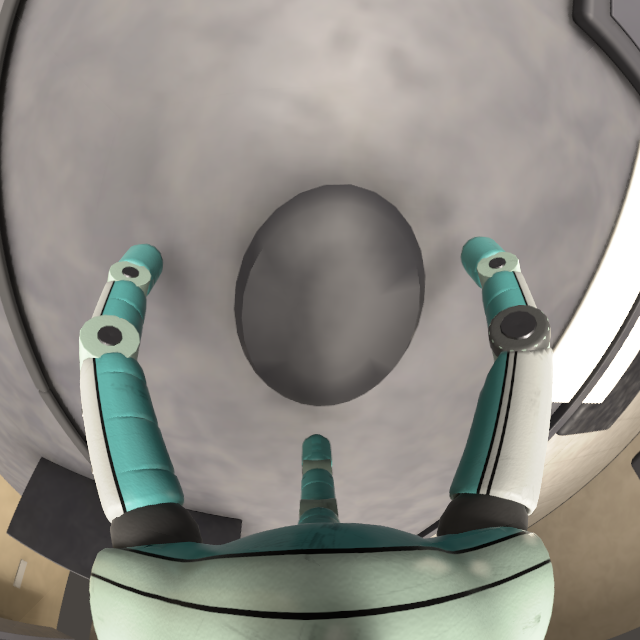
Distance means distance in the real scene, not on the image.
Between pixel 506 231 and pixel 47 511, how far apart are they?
0.554 metres

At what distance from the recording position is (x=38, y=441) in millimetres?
244

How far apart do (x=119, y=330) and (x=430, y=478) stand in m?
0.319

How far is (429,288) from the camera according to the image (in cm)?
15.5

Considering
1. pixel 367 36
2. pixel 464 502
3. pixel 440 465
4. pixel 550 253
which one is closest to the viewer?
pixel 464 502

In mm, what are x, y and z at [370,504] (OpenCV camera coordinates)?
(60, 218, 301)

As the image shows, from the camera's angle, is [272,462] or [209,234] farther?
[272,462]

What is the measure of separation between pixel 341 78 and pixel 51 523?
517 mm

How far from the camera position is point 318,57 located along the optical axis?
9.3 centimetres

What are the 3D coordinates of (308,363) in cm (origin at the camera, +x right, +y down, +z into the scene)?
(-0.5, 2.0, 13.8)

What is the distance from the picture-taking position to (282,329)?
0.128 m

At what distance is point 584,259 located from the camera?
146 mm

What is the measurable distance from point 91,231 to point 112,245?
0.017 metres

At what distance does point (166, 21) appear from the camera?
7.3 centimetres

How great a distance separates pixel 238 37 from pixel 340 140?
0.070 meters

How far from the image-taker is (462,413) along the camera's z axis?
0.216 meters

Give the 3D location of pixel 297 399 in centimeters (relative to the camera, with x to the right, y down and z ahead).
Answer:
(-1.2, 4.3, 15.6)

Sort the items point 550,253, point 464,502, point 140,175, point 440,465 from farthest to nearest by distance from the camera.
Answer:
1. point 440,465
2. point 550,253
3. point 140,175
4. point 464,502

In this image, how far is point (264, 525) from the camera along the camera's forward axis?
0.332 meters

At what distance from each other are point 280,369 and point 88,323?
3.66 inches

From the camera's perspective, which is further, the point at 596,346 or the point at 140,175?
the point at 596,346

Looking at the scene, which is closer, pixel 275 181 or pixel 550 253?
pixel 275 181

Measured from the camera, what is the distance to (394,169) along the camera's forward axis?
0.399ft
